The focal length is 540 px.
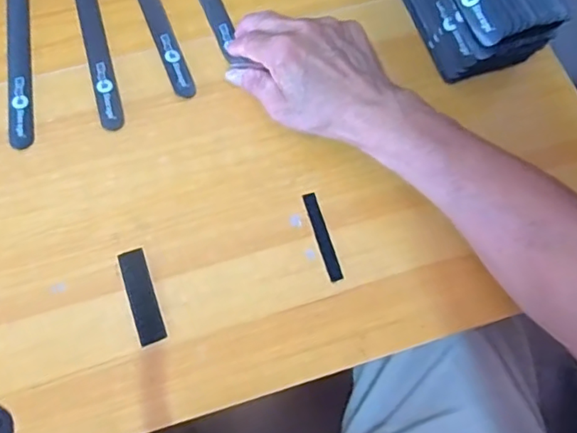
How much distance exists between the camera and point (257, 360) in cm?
39.0

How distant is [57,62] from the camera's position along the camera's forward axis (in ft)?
1.463

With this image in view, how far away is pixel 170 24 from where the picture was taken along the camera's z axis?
47.3 centimetres

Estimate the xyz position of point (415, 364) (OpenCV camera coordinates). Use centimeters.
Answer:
(11.1, 13.2, 51.4)

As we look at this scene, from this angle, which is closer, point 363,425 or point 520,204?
point 520,204

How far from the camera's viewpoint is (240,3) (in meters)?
0.488

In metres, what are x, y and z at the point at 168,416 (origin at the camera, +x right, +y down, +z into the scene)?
(-0.083, 0.134, 0.368)

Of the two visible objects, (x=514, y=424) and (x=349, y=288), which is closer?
(x=349, y=288)

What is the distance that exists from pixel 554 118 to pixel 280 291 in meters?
0.291

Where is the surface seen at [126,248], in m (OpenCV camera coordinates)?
(-0.125, 0.024, 0.401)

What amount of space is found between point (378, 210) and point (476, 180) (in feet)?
0.282

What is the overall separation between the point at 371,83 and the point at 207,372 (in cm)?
23.9

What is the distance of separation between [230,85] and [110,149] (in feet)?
0.379

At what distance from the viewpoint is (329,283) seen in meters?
0.416

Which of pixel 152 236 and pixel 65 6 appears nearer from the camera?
pixel 152 236

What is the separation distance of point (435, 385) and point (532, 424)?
0.263 ft

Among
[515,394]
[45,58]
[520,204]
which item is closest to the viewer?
[520,204]

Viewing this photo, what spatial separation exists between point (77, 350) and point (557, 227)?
1.060 feet

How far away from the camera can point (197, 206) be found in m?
0.416

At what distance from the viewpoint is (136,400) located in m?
0.368

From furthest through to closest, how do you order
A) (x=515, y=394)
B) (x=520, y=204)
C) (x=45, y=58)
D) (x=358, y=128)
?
(x=515, y=394) > (x=45, y=58) > (x=358, y=128) > (x=520, y=204)

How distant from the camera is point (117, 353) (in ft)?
1.232

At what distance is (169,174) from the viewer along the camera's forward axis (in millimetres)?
425
